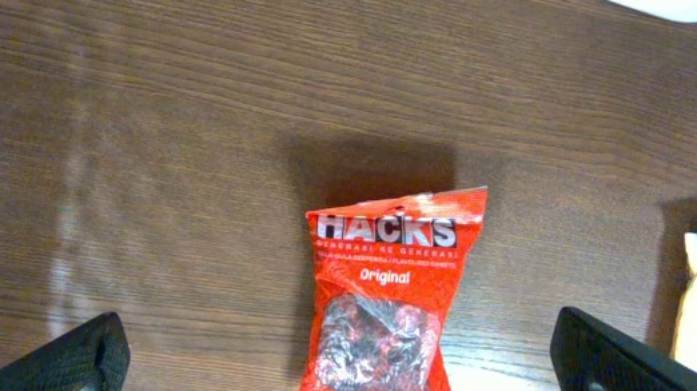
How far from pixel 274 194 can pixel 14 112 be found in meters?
0.17

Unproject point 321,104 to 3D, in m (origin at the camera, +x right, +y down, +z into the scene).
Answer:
(-0.018, -0.060, 0.285)

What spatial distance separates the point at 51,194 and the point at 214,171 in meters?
0.11

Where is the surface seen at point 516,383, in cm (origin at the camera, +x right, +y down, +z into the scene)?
(12.8, 14.4, 33.6)

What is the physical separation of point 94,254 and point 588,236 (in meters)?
0.35

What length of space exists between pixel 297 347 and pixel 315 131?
155 mm

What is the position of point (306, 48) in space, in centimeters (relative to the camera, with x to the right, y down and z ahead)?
(-2.7, -9.5, 27.8)

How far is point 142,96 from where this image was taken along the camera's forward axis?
27.3cm

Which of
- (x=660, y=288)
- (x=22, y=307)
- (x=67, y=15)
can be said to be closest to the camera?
(x=67, y=15)

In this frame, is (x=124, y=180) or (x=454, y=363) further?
(x=454, y=363)

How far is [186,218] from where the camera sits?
0.29 m

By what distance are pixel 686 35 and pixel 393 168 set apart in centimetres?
22.8

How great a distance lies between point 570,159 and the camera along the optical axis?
30.9cm

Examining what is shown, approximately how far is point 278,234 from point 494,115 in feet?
0.56

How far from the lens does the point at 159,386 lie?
1.013ft

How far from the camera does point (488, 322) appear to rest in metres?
0.33

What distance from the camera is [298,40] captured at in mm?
277

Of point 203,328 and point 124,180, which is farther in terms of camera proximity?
point 203,328

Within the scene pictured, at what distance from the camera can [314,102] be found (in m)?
0.28

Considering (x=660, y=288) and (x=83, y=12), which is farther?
(x=660, y=288)

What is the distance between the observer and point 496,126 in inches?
11.78

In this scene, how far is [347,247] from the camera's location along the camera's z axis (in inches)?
10.78

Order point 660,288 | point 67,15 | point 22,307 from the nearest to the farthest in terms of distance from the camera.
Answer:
1. point 67,15
2. point 22,307
3. point 660,288
